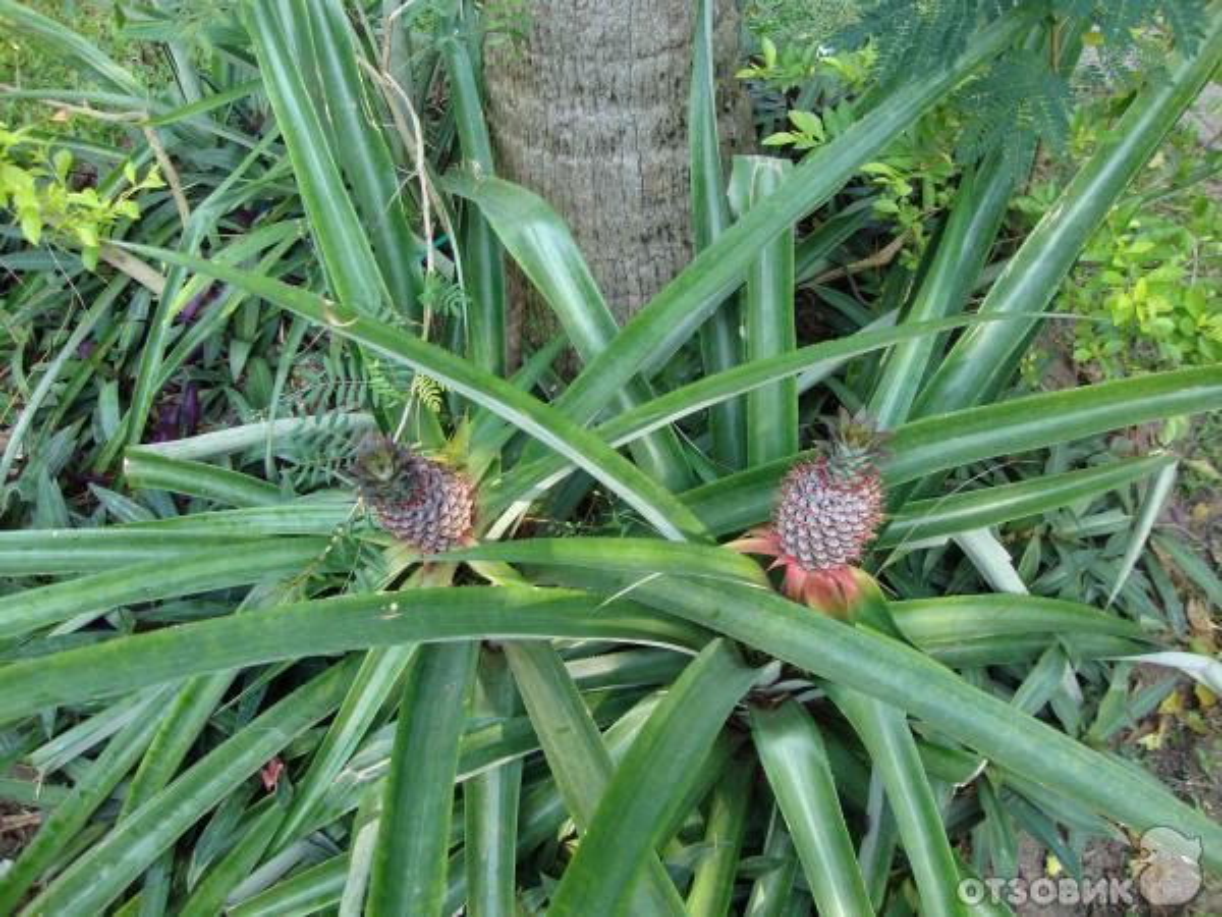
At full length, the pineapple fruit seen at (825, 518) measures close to 14.0 centimeters.
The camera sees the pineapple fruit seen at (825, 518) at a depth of 95.3 centimeters.
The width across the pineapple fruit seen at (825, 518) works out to 7.6 centimeters.
